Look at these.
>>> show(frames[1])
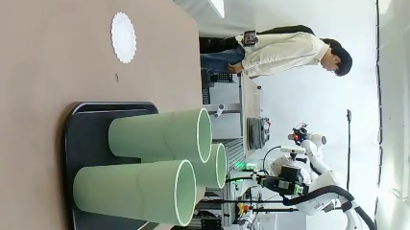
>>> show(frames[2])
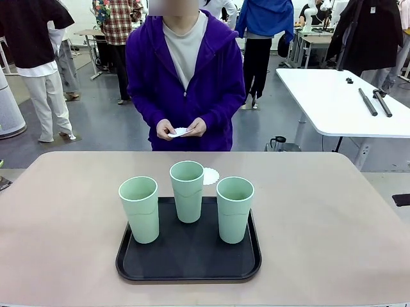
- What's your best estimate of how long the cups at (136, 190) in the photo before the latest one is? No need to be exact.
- Roughly 172 millimetres.
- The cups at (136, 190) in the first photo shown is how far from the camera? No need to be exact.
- Roughly 420 millimetres.
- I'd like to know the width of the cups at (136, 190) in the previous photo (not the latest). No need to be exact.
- Roughly 70 millimetres.
